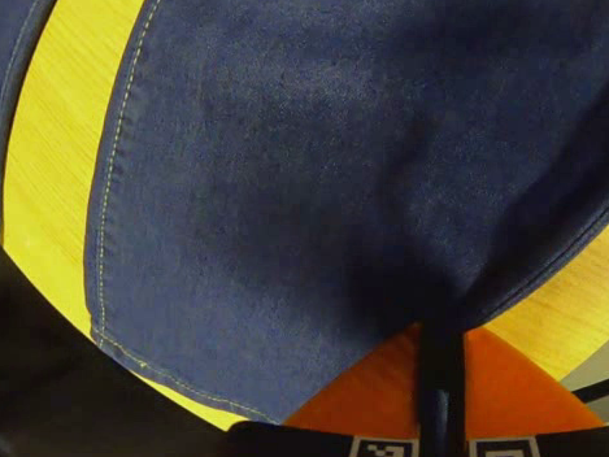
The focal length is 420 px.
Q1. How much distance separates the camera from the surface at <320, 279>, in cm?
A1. 14.0 cm.

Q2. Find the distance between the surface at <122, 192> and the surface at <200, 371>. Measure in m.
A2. 0.100 m.

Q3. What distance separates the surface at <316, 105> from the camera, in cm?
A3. 11.6 cm.

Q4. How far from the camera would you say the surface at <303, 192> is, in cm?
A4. 12.9 cm.

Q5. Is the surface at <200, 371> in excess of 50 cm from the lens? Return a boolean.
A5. False

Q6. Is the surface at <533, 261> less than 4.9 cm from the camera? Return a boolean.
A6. False

